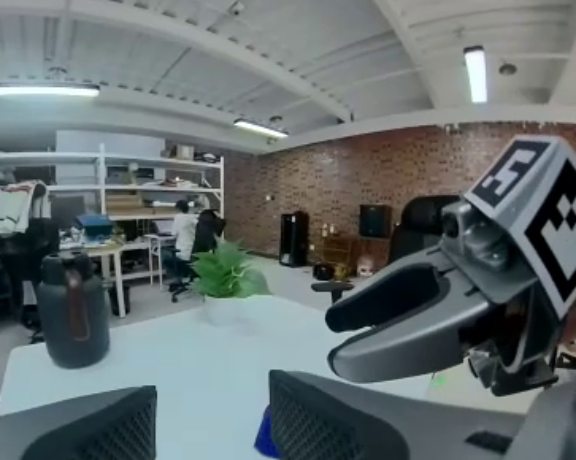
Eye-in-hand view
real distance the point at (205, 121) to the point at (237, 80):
120 cm
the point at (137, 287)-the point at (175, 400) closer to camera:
the point at (175, 400)
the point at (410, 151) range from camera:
366 cm
